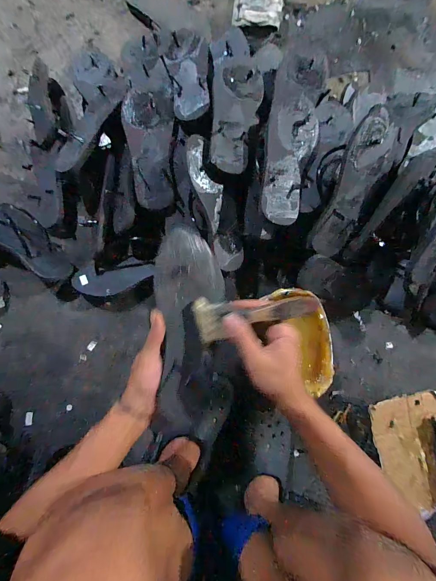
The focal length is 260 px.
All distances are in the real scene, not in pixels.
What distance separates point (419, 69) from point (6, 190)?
3.470 feet

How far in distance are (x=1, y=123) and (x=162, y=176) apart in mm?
479

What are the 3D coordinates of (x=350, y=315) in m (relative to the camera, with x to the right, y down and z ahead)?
(0.289, 0.053, 0.568)

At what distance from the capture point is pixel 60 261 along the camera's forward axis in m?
0.550

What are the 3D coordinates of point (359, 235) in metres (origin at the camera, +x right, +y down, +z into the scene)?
(0.261, -0.102, 0.478)

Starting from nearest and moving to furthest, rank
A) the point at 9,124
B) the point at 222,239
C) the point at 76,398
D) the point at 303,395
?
the point at 303,395
the point at 222,239
the point at 76,398
the point at 9,124

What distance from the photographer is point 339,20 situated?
0.654m

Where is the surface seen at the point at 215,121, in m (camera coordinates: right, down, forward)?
(-0.004, -0.300, 0.458)

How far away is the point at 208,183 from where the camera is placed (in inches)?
18.13

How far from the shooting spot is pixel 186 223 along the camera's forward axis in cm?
51.1

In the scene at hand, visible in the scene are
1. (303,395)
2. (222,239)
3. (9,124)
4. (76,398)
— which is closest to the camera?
(303,395)

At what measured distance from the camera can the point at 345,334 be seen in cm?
56.5

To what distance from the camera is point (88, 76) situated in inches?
23.03

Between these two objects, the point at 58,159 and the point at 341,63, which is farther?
the point at 341,63

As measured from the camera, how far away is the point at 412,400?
543 mm

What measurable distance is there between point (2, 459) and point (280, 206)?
2.153 feet

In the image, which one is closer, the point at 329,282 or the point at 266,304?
the point at 266,304

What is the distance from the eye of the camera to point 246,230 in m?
0.495

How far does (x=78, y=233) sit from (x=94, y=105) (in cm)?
27.8

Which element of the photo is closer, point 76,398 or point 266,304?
point 266,304

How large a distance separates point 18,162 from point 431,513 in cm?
114.8

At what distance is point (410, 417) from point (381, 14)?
0.984 m

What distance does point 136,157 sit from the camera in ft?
1.570
